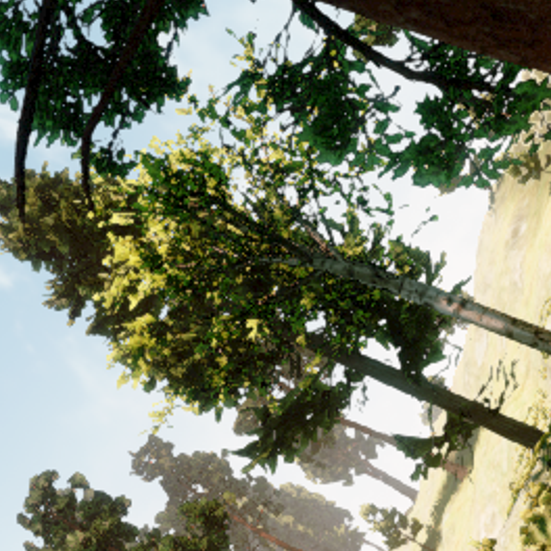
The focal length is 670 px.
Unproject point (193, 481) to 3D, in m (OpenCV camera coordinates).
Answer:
(-9.02, 22.49, 69.76)

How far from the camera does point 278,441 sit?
25.5 meters

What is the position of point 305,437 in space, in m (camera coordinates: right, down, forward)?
(1.10, 6.74, 27.36)

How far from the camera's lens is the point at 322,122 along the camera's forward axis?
983cm

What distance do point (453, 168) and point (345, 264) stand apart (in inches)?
266

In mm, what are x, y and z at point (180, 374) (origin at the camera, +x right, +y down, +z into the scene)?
(-3732, 3881, 25246)

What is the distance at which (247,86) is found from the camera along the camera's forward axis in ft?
35.8

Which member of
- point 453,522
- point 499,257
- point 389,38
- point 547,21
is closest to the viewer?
point 547,21

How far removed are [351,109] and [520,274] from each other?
145 ft

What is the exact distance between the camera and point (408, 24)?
796 centimetres

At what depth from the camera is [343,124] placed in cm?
977

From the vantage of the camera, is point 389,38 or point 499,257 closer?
point 389,38

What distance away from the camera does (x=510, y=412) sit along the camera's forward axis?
40073 mm

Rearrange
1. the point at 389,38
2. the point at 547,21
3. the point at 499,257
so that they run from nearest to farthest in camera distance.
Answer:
1. the point at 547,21
2. the point at 389,38
3. the point at 499,257

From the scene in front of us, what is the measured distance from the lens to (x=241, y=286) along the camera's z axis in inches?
1176

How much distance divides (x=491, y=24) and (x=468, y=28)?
0.67 ft

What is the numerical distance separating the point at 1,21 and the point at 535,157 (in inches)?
1500

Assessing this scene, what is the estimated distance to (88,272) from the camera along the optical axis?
32170mm

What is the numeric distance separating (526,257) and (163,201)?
40.2 m

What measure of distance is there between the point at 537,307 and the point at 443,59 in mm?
29416

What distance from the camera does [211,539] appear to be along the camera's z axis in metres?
27.5

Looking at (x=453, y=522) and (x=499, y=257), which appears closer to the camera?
(x=453, y=522)
